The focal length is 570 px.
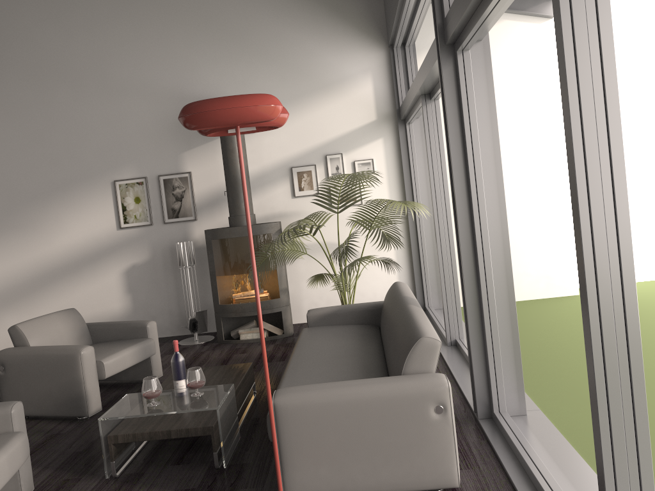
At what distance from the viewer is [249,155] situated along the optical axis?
6.64 m

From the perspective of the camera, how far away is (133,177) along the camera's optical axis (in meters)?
6.72

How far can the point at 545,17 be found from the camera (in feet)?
21.0

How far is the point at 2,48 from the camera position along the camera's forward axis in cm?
672

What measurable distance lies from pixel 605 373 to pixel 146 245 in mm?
5857

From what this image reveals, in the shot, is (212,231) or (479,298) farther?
(212,231)

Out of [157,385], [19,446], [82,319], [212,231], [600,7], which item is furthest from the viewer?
[212,231]

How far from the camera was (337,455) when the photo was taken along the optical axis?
260cm

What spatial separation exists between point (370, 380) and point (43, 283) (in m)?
5.52

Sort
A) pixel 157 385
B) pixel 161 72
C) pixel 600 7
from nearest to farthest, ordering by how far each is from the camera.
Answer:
1. pixel 600 7
2. pixel 157 385
3. pixel 161 72

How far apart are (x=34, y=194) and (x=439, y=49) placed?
17.8 ft

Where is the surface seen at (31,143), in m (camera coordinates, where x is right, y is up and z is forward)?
(-3.53, 0.95, 6.76)

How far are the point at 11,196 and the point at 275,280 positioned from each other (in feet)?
11.1

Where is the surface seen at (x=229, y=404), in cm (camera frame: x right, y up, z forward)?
(-58, -107, 335)

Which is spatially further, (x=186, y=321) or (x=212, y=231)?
(x=186, y=321)

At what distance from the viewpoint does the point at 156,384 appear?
10.7ft

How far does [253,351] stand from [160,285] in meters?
1.79

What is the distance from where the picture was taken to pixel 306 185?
21.7ft

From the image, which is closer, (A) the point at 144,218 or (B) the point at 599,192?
(B) the point at 599,192

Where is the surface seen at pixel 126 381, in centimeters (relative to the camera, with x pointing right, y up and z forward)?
(-179, -141, 506)

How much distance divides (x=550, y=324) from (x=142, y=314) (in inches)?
179

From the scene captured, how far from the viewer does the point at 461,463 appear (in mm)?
2893

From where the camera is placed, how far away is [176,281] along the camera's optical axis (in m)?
6.75
